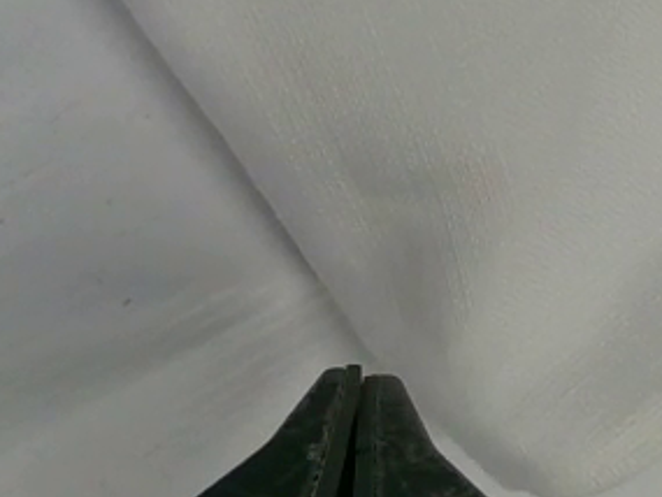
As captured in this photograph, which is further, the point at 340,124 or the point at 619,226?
the point at 619,226

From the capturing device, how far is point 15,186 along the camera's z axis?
0.145 metres

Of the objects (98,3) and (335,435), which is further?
(98,3)

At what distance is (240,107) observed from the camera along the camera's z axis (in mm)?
148

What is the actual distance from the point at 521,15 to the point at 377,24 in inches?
0.98

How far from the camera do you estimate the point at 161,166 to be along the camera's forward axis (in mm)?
150

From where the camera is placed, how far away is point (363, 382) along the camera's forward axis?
0.137 metres

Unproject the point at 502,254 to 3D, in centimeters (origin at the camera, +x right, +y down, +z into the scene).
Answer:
(3.3, 0.1, 17.1)

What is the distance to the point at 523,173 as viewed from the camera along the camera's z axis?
16.4 centimetres

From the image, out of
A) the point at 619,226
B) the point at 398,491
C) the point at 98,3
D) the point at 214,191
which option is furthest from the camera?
the point at 619,226

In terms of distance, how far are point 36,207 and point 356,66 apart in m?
0.056

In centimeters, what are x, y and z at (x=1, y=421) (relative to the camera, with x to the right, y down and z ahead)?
(-5.9, 3.1, 16.7)

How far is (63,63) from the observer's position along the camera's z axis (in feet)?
0.451

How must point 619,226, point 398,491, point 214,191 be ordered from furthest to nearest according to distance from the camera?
point 619,226 > point 214,191 > point 398,491

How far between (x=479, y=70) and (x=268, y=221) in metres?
0.045

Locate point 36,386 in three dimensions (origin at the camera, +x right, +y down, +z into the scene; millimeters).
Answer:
(-53, 25, 165)

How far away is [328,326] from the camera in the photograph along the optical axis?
17.6cm

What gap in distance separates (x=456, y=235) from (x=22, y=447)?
0.090 meters

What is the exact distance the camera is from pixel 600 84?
0.161m

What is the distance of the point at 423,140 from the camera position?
0.156 m

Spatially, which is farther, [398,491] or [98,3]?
[98,3]

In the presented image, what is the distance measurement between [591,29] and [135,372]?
10.2 cm

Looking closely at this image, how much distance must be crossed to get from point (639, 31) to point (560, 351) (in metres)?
0.066
